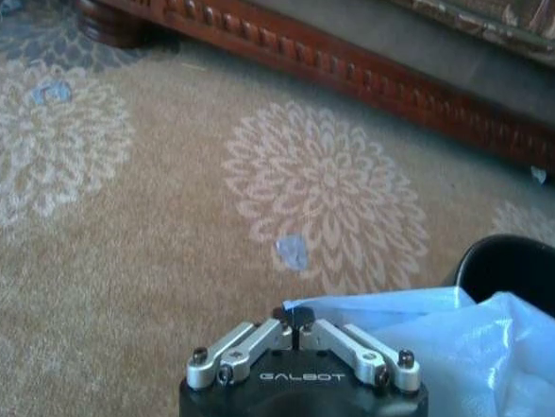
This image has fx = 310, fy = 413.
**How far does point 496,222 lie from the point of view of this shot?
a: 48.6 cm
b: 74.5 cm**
b: 74.5 cm

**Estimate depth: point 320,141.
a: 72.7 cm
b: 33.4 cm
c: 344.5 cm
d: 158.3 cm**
a: 72.7 cm

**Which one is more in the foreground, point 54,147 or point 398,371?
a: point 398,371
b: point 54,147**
a: point 398,371

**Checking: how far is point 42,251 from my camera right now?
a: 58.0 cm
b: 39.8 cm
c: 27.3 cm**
b: 39.8 cm

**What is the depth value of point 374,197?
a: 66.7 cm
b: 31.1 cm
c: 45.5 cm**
a: 66.7 cm

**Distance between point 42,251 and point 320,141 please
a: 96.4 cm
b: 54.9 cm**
b: 54.9 cm

